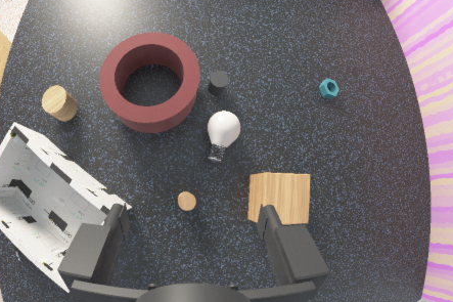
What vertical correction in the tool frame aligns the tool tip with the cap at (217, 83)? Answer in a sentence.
The cap at (217, 83) is 7.4 centimetres up.
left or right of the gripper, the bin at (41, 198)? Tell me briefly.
Left, judging by the image.
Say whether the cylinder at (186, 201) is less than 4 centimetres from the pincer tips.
no
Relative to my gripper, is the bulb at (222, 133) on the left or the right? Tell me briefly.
Confirmed: right.
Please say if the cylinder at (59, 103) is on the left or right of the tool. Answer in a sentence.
The answer is left.
